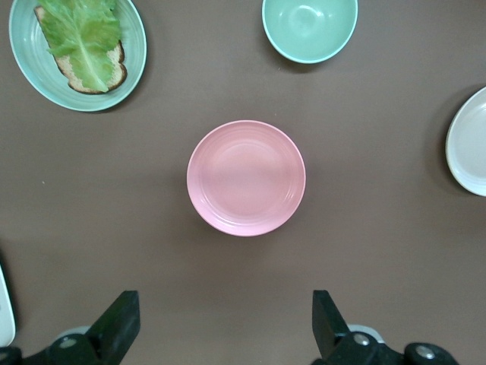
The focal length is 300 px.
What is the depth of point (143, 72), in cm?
47.1
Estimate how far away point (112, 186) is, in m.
0.513
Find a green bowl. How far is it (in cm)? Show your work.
Pixel: (307, 30)
Edge pixels: (266, 31), (352, 31)
Size in the image = 352 − 266 = 86 px
Actual size ≈ 12.3 cm
Distance from the camera = focal length × actual size / size in the image = 300 × 12.3 / 86 = 42.9 cm
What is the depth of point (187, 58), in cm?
46.8
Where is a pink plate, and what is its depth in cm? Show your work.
Pixel: (247, 170)
Edge pixels: (187, 178), (304, 178)
Size in the image = 304 − 187 = 117 px
Actual size ≈ 19.7 cm
Distance from the camera = focal length × actual size / size in the image = 300 × 19.7 / 117 = 50.5 cm
